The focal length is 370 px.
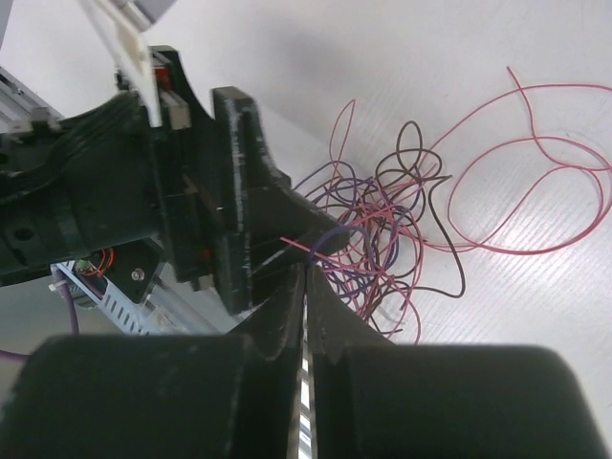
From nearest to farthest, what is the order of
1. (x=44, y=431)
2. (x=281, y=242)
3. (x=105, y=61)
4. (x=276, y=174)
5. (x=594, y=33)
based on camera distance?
(x=44, y=431) → (x=276, y=174) → (x=281, y=242) → (x=594, y=33) → (x=105, y=61)

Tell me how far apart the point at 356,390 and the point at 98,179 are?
0.489ft

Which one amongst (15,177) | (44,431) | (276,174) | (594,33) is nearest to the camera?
(44,431)

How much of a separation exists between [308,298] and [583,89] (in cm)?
26.5

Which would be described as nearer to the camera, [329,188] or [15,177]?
[15,177]

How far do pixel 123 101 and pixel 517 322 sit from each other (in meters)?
0.295

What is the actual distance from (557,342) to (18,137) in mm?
342

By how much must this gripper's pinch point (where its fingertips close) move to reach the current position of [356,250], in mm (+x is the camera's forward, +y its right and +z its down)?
(162, 41, 0)

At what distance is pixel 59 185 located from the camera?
5.52 inches

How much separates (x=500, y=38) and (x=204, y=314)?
353mm

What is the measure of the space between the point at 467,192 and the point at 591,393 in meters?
0.171

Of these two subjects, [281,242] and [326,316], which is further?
[281,242]

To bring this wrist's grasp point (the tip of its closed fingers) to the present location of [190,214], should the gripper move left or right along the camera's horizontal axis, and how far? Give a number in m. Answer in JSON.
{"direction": "left", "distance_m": 0.050}

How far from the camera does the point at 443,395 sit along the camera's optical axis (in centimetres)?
3.0

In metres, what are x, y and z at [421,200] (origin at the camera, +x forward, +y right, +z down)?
(0.297, 0.089, -0.022)

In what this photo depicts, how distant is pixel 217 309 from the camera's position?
14.92 inches

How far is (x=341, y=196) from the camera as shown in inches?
12.55

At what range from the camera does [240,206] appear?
0.146 metres

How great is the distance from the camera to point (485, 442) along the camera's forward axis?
2.8cm

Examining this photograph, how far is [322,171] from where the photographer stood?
0.323 m

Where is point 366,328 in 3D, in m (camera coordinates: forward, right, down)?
(0.084, 0.013, 0.023)

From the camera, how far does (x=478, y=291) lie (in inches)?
11.37

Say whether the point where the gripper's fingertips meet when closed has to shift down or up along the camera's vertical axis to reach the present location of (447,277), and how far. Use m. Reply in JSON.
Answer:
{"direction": "down", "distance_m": 0.022}

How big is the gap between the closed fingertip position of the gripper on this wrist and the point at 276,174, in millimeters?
46

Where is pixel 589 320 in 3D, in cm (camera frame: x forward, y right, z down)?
(26.5, 20.1, 6.7)

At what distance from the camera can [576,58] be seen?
25.6 centimetres

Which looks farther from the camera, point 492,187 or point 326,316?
point 492,187
